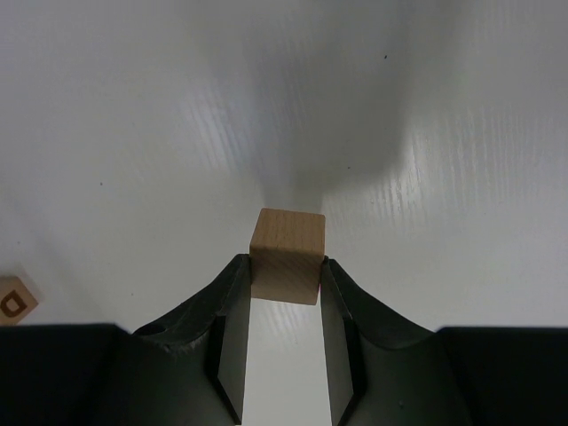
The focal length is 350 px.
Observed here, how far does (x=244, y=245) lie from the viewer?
20.7 centimetres

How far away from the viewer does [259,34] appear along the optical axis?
14.7cm

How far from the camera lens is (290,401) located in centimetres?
28.2

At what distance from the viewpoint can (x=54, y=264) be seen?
0.821 feet

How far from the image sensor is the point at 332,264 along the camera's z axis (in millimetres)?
133

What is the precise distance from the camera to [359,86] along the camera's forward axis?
150mm

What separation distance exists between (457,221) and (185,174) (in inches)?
5.64

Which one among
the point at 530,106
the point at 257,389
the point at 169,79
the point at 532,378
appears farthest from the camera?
the point at 257,389

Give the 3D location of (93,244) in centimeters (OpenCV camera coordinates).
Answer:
(-13.2, 1.8, 23.2)

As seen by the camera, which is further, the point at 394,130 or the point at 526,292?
the point at 526,292

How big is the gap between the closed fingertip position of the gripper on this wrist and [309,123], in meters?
0.068

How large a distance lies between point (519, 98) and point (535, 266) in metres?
0.089

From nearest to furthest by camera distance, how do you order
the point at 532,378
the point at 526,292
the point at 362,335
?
the point at 532,378 < the point at 362,335 < the point at 526,292

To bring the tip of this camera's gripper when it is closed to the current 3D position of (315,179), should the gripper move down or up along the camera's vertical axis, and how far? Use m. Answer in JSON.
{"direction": "up", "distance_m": 0.041}

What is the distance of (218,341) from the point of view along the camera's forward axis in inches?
3.12

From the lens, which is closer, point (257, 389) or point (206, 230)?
point (206, 230)

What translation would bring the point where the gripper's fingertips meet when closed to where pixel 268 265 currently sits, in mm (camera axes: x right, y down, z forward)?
(-6, -2, -11)

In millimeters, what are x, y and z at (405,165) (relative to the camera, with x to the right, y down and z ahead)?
(54, -24, 164)

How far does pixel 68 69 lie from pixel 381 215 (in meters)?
0.173

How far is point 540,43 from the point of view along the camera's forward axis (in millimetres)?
130

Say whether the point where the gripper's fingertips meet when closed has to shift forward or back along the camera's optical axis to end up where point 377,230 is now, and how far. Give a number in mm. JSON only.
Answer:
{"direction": "forward", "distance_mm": 36}

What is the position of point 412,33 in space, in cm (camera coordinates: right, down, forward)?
(4.8, -7.2, 13.6)

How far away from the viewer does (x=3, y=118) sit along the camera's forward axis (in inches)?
7.63

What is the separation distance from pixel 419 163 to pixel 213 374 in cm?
13.0

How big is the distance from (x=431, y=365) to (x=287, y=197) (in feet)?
0.485

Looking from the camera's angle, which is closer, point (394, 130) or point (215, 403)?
point (215, 403)

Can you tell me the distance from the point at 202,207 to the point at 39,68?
0.106m
